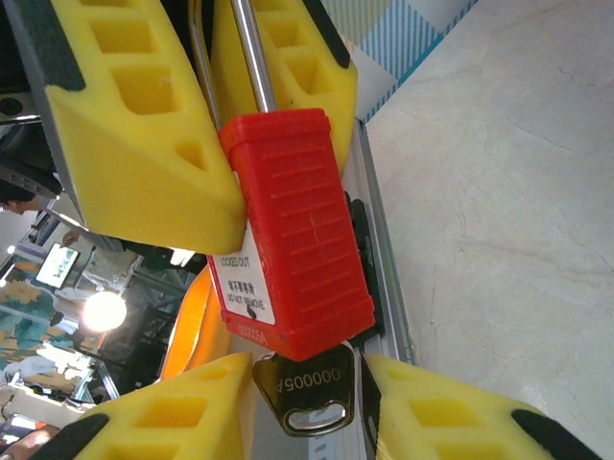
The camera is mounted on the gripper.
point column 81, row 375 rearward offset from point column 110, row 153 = 257 cm
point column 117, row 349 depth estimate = 294 cm
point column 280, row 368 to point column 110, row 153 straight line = 6 cm
